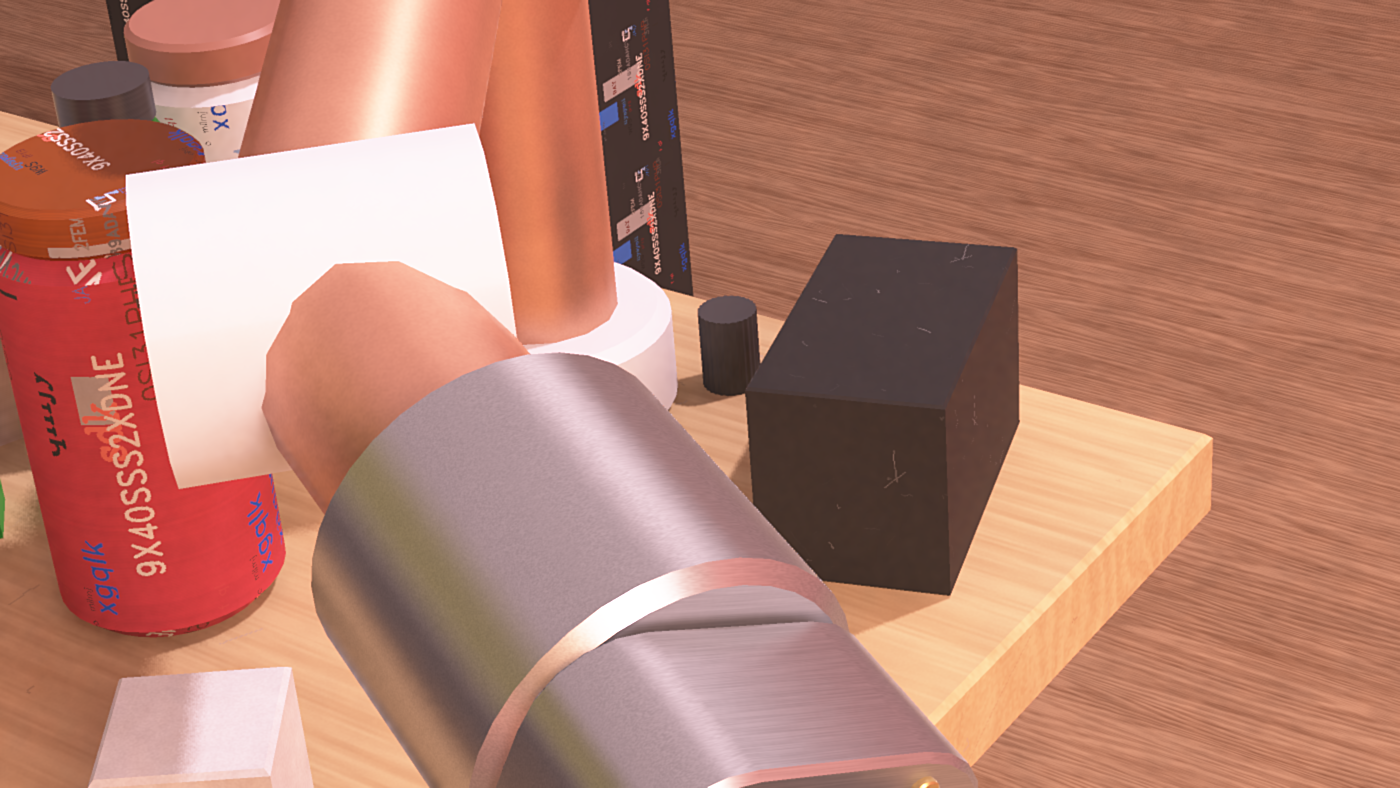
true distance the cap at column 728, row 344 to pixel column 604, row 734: 45.8 centimeters.
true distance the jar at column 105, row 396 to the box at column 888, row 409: 21.0 centimeters.
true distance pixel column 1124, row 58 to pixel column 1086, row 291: 59.1 centimeters.
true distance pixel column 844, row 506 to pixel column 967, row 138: 226.9 centimeters.
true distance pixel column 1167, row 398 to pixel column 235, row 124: 169.8 centimeters.
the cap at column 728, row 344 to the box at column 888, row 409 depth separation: 12.2 centimeters.
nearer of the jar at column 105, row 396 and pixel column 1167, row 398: The jar at column 105, row 396.
